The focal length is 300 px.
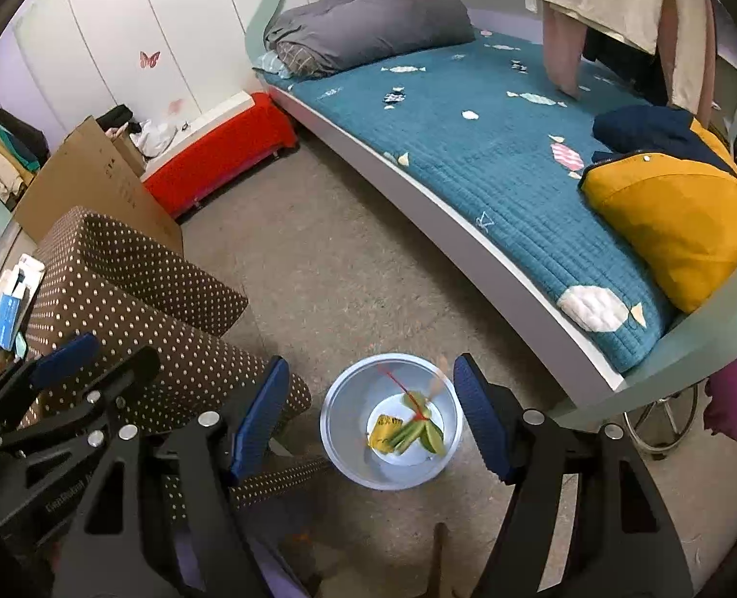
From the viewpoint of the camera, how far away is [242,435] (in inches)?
2.78

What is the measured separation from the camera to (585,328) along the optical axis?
31.4 centimetres

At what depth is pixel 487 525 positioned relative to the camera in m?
0.524

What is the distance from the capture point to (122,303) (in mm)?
204

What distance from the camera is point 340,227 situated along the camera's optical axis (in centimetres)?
106.1

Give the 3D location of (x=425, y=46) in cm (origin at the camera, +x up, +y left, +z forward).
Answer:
(106.6, -24.1, 90.9)

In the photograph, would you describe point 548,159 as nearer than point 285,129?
Yes

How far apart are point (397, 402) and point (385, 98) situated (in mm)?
822

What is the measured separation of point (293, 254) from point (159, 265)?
28.21 inches

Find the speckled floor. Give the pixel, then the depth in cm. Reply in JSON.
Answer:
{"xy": [351, 275], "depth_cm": 95.1}

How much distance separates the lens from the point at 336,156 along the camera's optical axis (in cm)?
130.2

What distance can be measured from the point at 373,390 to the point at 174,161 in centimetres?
131.5

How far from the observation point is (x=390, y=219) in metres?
1.030

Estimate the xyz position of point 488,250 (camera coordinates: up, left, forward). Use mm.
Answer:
(73, -184, 430)

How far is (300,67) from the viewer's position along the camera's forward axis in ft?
2.796

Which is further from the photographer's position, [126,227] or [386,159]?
[386,159]

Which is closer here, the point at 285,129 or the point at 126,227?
the point at 126,227

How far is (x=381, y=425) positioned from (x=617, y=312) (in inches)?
22.49
